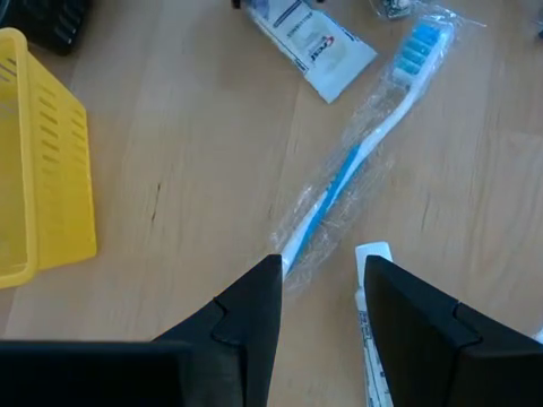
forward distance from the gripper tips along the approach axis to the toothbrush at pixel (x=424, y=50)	10.4 cm
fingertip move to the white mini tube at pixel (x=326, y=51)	0.9 cm right, 6.7 cm up and 11.0 cm forward
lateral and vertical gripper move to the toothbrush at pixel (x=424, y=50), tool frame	5.9 cm right and 6.7 cm up
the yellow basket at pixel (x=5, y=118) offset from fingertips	17.4 cm left, 3.2 cm up and 11.6 cm forward
